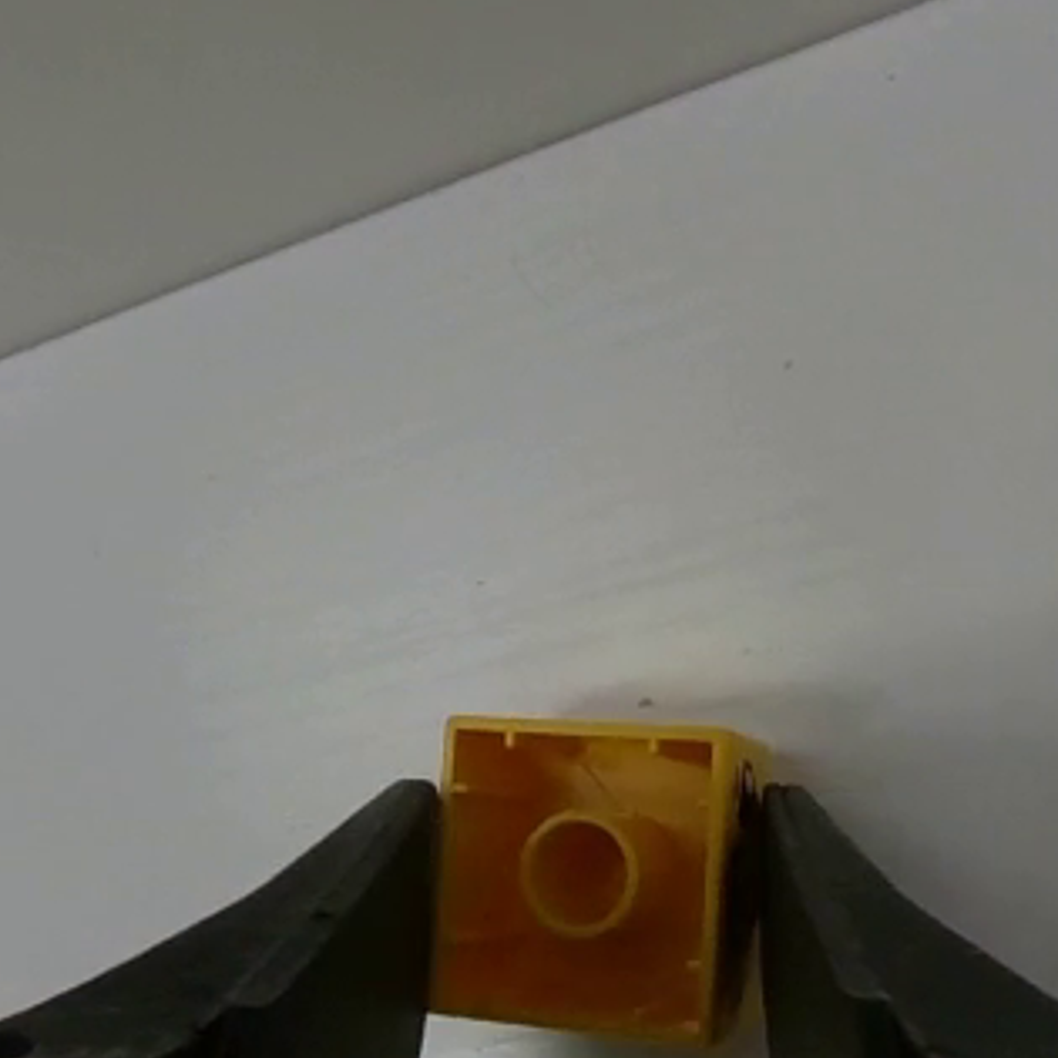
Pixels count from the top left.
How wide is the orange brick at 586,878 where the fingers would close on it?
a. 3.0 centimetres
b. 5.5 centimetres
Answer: a
